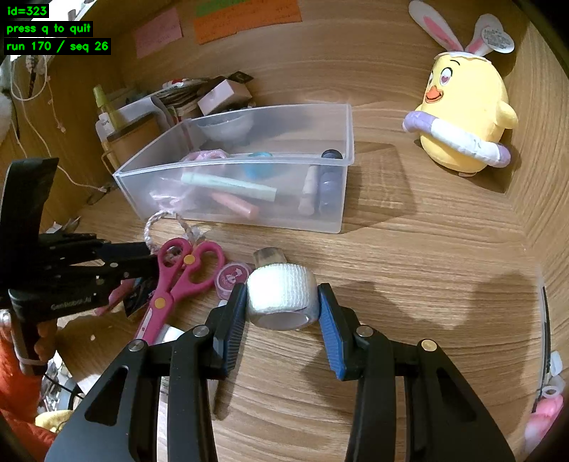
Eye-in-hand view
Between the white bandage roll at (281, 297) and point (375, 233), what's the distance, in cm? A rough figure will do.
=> 12 cm
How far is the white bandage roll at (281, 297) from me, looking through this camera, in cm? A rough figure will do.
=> 10 cm
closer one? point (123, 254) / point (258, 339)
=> point (258, 339)
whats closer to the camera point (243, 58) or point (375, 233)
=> point (375, 233)
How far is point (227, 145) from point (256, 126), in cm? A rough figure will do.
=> 6 cm
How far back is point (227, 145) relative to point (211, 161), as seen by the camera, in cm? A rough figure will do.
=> 16 cm
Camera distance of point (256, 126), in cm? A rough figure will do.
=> 28 cm
